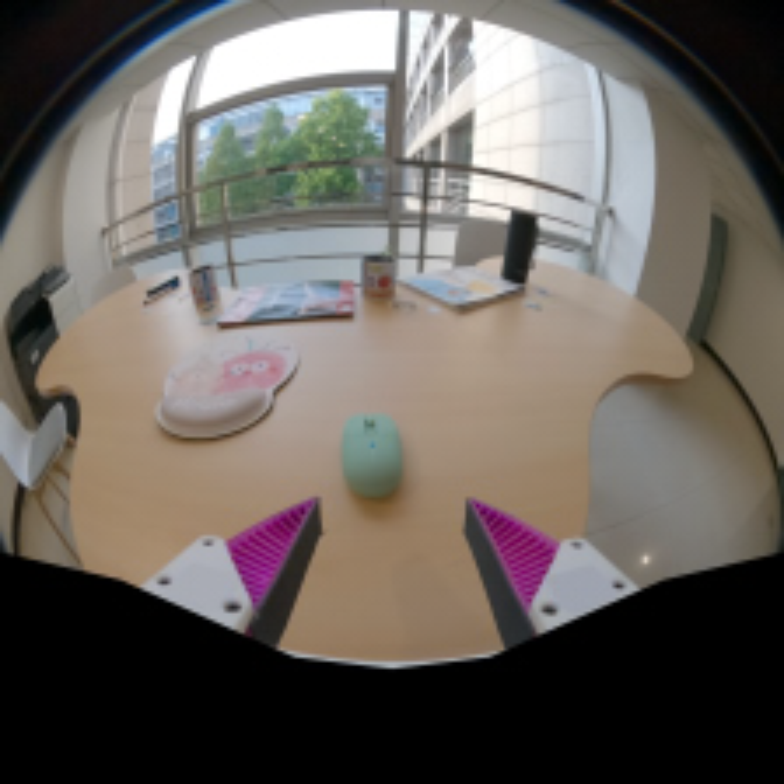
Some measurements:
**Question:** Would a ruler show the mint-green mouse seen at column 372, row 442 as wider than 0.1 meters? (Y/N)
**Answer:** N

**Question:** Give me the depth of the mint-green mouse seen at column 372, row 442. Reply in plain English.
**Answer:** The mint-green mouse seen at column 372, row 442 sits 11.2 inches from the camera.

